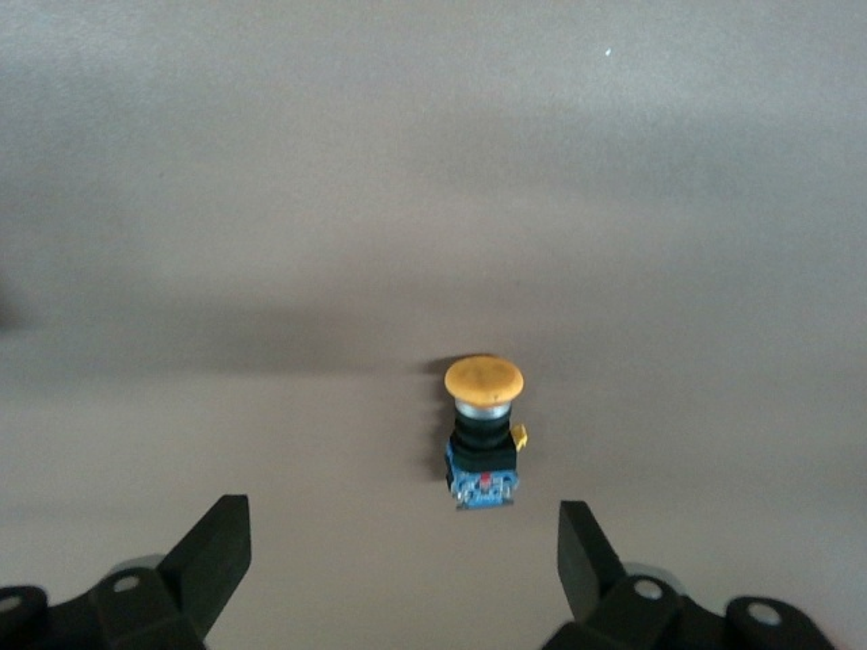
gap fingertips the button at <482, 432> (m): 0.105
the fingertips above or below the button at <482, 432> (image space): below
